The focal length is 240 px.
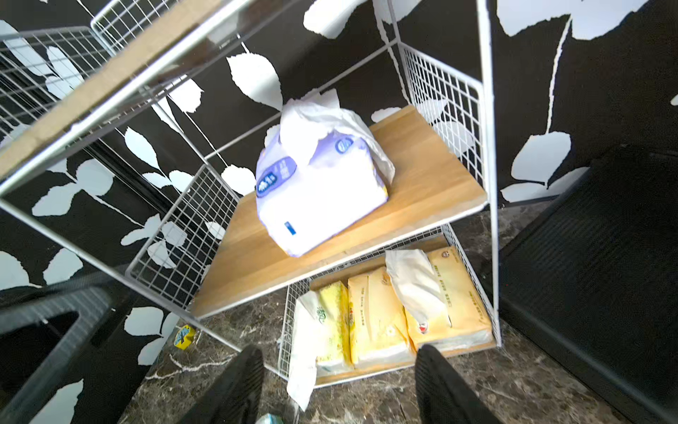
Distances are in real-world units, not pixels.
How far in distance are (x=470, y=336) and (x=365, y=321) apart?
13.4 centimetres

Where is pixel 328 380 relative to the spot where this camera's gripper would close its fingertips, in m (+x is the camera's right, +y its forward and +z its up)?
(-0.012, 0.279, -0.188)

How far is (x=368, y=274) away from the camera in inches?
15.72

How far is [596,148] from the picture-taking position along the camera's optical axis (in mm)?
364

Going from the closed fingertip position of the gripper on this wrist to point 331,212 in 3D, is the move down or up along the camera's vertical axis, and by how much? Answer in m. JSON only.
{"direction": "up", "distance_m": 0.055}

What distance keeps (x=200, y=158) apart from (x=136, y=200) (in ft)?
0.884

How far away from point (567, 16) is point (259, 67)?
41.0cm

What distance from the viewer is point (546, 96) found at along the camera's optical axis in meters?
0.332

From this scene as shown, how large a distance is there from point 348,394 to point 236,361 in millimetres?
351

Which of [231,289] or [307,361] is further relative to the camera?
[307,361]

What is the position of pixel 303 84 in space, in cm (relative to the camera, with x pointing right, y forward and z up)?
(-5.4, 39.6, 20.7)

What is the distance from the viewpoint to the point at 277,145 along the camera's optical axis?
0.744ft

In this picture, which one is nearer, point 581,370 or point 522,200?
point 581,370

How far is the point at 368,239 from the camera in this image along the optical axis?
0.626 ft

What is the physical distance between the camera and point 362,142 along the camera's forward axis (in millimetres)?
186

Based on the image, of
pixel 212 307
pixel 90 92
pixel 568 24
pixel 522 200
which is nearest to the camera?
pixel 90 92

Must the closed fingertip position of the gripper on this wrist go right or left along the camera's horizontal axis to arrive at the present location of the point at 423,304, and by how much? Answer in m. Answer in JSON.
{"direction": "right", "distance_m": 0.118}

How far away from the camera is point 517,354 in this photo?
300mm

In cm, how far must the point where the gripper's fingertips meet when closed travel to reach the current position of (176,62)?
14.8

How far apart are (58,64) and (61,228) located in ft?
1.044

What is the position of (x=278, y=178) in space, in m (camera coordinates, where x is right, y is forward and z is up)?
(-0.048, 0.200, 0.031)

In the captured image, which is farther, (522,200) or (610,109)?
(522,200)

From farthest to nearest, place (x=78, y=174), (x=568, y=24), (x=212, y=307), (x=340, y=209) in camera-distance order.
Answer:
(x=78, y=174) → (x=568, y=24) → (x=212, y=307) → (x=340, y=209)

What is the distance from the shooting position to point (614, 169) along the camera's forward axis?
0.329 m

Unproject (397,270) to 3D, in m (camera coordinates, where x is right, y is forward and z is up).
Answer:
(0.095, 0.364, -0.075)

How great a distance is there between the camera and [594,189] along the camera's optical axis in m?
0.323

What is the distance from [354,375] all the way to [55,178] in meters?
0.752
